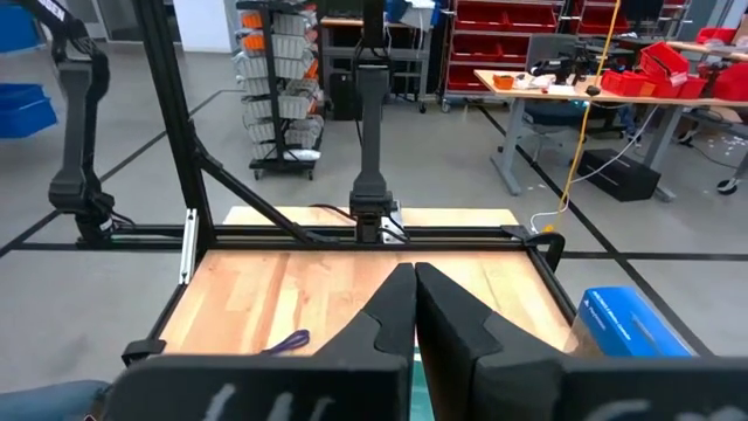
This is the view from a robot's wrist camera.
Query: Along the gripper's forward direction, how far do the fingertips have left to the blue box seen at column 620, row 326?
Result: 268 millimeters
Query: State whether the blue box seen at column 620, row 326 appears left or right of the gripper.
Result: Right
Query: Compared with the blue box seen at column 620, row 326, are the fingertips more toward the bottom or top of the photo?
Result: Top
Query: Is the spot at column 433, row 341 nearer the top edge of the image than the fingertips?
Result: No
